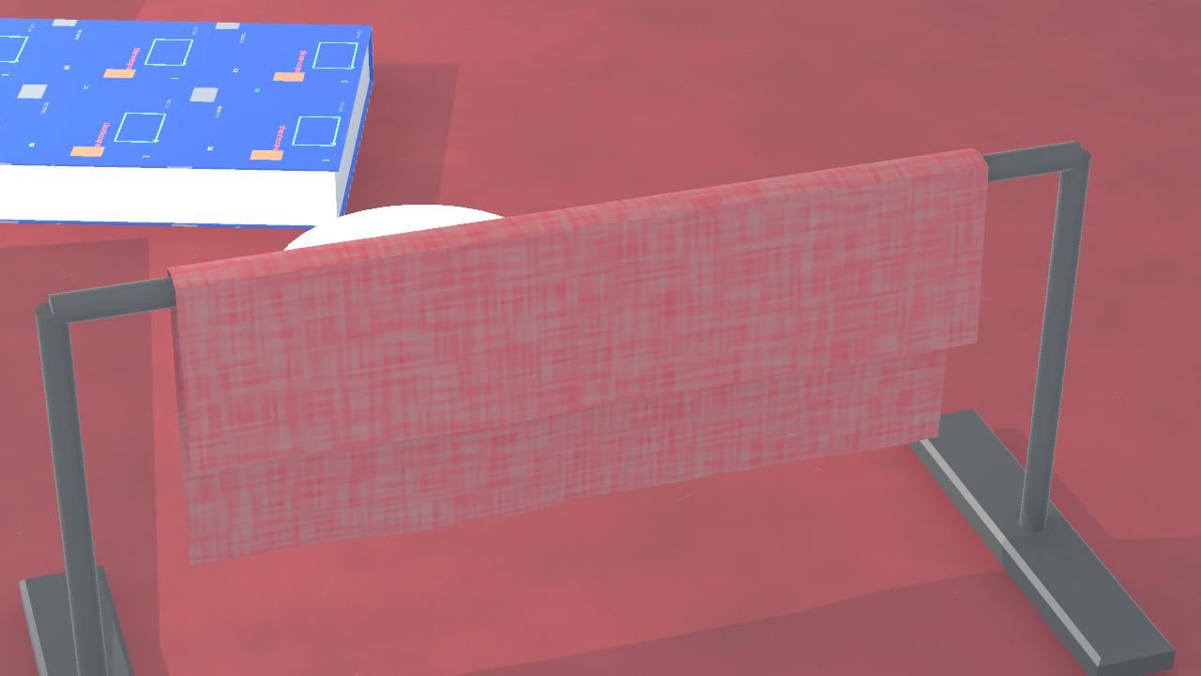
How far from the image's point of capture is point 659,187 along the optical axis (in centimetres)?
120.4

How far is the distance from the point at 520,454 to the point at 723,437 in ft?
0.246

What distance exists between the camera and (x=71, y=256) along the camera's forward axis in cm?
114.2

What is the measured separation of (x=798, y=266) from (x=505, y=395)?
0.106 metres

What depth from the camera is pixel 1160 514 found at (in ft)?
3.228

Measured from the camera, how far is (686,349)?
0.853m

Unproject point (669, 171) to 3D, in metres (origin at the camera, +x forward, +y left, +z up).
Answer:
(1.217, -0.032, 0.078)

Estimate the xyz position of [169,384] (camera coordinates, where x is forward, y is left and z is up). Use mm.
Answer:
(1054, 175, -19)

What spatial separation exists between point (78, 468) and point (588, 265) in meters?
0.172

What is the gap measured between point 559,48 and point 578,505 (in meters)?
0.407

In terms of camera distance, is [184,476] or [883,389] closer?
[184,476]

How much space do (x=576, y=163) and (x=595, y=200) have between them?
37 mm

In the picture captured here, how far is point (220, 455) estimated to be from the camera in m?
0.816

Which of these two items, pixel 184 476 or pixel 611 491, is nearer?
pixel 184 476

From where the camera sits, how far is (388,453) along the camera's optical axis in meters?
0.860

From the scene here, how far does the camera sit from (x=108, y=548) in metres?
0.957

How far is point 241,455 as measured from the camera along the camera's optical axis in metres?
0.819

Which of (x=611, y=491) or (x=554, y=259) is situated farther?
(x=611, y=491)

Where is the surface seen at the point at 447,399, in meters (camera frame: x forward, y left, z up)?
(0.832, 0.049, -0.020)

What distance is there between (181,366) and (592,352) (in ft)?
0.432

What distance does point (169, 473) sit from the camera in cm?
99.9
